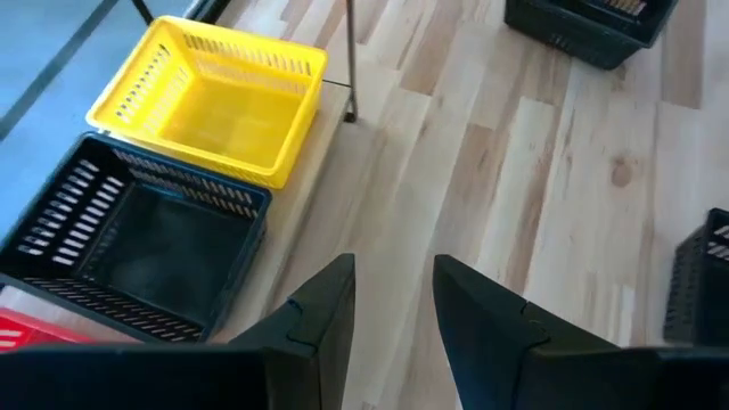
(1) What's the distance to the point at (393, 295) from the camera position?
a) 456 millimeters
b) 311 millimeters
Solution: b
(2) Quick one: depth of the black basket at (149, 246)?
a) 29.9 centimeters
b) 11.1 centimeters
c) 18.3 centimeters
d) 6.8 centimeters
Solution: a
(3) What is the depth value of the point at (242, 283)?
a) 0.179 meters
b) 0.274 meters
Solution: b
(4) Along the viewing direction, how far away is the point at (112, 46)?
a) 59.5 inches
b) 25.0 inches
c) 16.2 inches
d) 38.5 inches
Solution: a
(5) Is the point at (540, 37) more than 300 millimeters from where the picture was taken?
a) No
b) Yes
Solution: b
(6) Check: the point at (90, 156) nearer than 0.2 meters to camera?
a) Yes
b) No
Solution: b
